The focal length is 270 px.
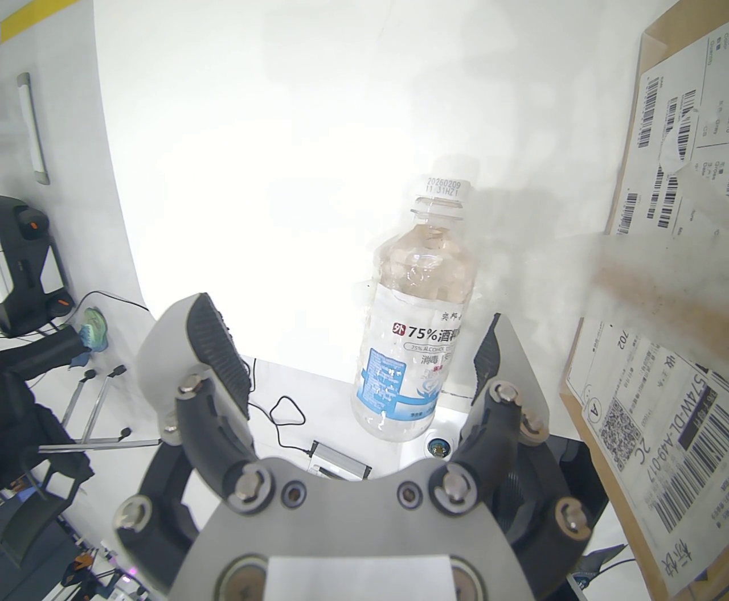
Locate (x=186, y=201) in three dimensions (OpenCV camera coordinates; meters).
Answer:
(-0.158, -0.096, 0.250)

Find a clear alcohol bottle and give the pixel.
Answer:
(416,336)

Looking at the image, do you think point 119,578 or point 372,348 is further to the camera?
point 119,578

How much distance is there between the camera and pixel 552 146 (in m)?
0.155

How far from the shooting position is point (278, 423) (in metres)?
1.234

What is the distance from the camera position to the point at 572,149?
15.3cm

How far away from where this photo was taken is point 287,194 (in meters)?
0.218

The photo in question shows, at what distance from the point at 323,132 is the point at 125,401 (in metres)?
2.223

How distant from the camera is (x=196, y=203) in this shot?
0.248 metres

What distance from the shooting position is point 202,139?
0.222 metres

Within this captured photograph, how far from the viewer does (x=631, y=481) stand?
11.1 centimetres

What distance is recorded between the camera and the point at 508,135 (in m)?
0.160

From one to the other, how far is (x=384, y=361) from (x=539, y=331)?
121 millimetres

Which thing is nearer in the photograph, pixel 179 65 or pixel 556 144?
pixel 556 144

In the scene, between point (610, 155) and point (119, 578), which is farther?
point (119, 578)

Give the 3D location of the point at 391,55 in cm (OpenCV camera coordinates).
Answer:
(2.3, -15.5, 16.2)

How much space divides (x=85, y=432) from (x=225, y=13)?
2.058 m

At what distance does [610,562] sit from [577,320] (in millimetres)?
937
